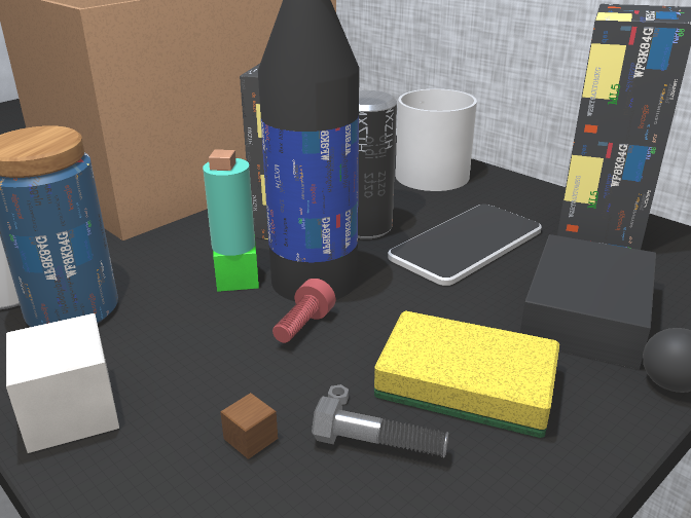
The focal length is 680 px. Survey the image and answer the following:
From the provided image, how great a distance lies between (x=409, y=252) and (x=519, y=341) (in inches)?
6.78

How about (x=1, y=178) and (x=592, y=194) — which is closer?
(x=1, y=178)

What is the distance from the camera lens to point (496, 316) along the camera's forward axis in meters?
0.55

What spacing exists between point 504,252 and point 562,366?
0.16m

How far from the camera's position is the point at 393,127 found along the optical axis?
61.9 centimetres

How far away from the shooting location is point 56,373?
0.40m

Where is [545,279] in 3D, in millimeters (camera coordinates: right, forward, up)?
(153, 531, -15)

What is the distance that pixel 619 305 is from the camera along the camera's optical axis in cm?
49.9

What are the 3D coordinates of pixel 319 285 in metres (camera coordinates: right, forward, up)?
(-0.021, 0.536, -0.021)

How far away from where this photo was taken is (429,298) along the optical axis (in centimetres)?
57.4

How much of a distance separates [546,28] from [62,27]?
73.4 cm

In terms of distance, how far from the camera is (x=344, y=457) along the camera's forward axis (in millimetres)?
419

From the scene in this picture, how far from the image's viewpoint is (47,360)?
16.07 inches

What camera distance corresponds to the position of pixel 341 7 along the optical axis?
1.33m

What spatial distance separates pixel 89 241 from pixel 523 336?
1.071 ft

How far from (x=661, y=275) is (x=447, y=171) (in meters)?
0.24

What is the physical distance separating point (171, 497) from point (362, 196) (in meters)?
0.34

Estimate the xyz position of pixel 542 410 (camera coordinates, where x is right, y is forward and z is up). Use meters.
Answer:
(0.120, 0.424, -0.093)

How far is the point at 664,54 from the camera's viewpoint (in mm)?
551
